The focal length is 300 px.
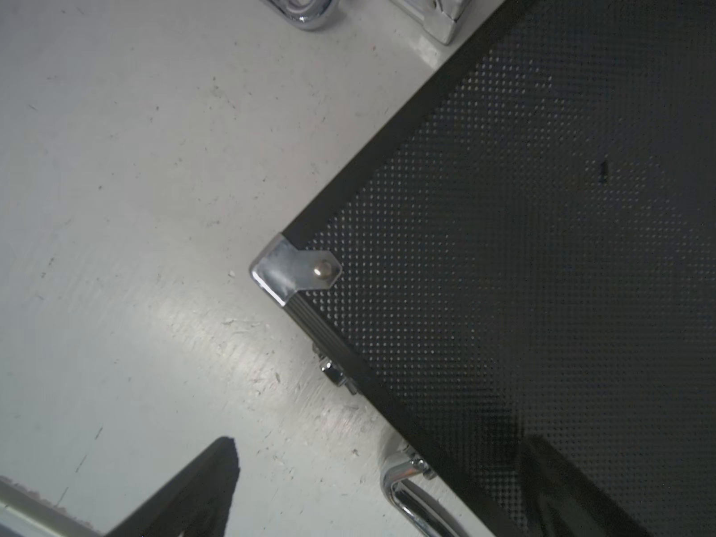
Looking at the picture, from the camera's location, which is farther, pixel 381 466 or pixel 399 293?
pixel 381 466

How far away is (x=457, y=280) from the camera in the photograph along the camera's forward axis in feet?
0.321

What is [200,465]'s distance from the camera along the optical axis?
3.07 inches

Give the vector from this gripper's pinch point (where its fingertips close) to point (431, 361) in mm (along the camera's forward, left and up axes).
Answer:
(2, -22, 25)

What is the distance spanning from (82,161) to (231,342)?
10.5cm

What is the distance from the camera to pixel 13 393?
133 millimetres

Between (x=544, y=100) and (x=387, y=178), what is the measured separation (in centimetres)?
5.8

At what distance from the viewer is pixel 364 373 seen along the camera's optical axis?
0.305ft

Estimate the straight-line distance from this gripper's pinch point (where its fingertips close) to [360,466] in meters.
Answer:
0.070

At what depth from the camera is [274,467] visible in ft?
0.482

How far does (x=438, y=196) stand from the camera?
0.323 ft

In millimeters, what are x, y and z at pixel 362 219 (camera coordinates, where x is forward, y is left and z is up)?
(95, -1, 14)

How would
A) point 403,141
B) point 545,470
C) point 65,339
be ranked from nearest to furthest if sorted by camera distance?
1. point 545,470
2. point 403,141
3. point 65,339

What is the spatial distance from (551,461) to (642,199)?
87mm

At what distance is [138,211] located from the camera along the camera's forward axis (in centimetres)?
13.8

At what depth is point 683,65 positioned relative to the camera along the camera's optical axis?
10.7 cm

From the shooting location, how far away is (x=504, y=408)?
97mm

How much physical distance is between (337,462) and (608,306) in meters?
0.131

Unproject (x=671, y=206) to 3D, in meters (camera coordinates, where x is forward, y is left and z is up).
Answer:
(0.107, -0.106, 0.020)

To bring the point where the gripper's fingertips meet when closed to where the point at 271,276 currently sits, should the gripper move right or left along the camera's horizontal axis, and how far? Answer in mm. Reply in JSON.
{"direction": "left", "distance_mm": 28}

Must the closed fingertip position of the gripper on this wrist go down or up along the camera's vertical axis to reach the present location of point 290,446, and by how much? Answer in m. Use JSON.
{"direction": "down", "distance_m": 0.030}

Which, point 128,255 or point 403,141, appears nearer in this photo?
point 403,141

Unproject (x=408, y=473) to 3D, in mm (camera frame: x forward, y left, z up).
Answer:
(146, -24, -93)

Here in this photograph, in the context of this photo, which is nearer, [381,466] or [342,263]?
[342,263]

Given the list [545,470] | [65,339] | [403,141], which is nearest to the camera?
[545,470]

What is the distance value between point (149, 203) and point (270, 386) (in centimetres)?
10.0

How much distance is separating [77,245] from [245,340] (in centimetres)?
8.8
